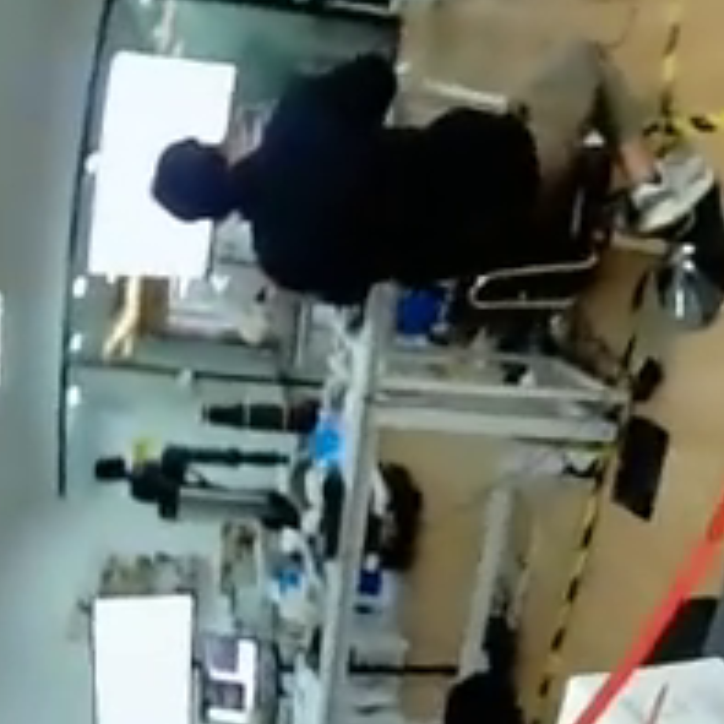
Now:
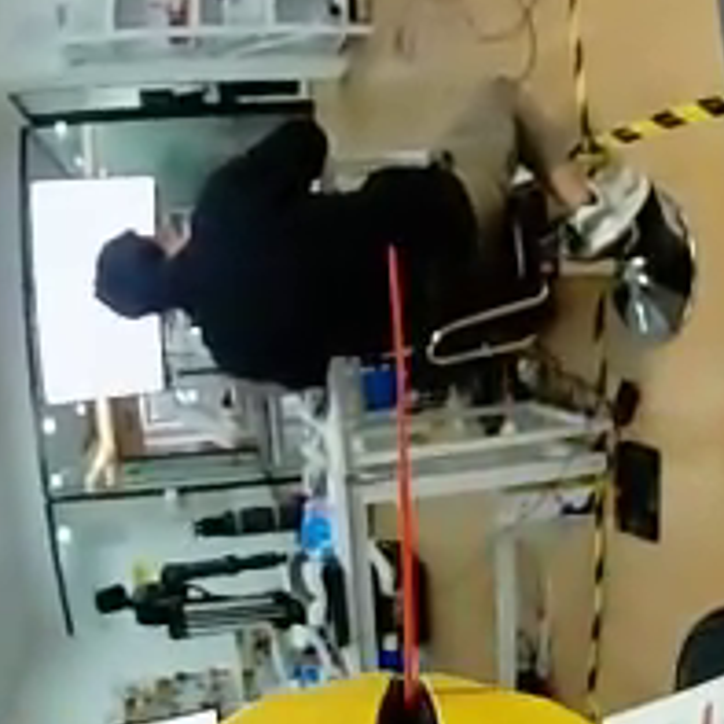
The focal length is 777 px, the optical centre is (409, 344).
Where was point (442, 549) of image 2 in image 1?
[441, 483]
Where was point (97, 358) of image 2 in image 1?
[147, 233]
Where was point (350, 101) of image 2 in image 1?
[440, 25]
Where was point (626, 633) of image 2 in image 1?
[600, 602]
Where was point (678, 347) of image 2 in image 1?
[707, 339]
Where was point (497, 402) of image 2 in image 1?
[523, 351]
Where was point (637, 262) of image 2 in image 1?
[687, 249]
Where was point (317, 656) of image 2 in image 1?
[302, 562]
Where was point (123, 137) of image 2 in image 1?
[207, 18]
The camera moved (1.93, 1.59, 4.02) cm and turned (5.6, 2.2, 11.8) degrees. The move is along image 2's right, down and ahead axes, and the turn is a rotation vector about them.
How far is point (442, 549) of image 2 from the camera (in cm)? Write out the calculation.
Same point in image 1: (441, 483)
Lens distortion: small
Corrected for the turn = (441, 483) rotated by (-5.6, -2.2, -11.8) degrees = (448, 556)
Shift in y = 556 - 549 = 7 px, too small to triangulate
Depth by eye ≈ 347.2 cm
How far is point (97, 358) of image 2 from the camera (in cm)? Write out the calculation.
Same point in image 1: (147, 233)
Lens distortion: too large to triangulate
Depth by eye ≈ 200.9 cm
